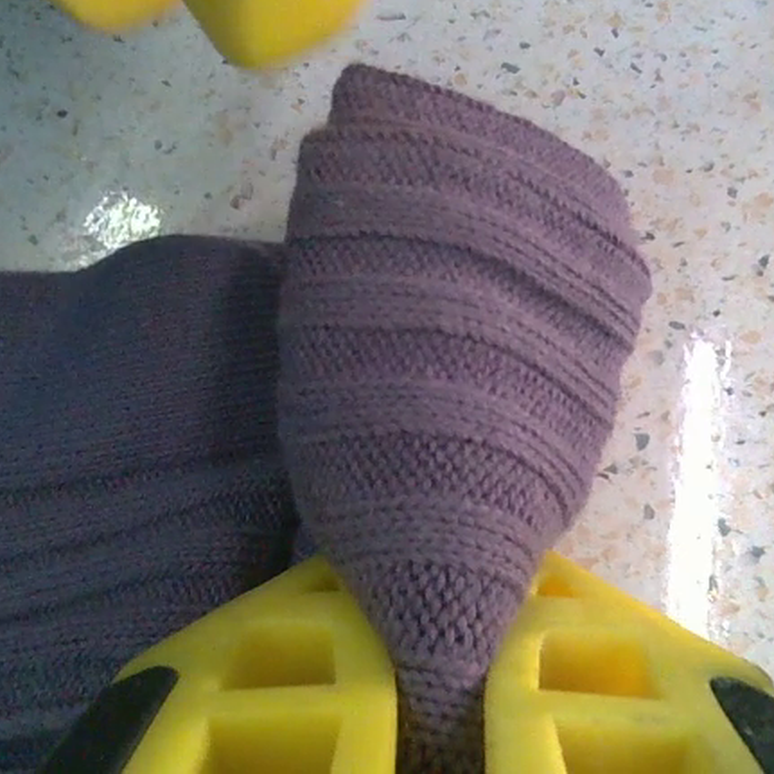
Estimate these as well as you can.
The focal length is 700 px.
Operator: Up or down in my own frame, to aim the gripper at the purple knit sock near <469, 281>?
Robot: Up.
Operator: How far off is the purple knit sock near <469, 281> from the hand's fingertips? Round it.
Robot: 4 cm.
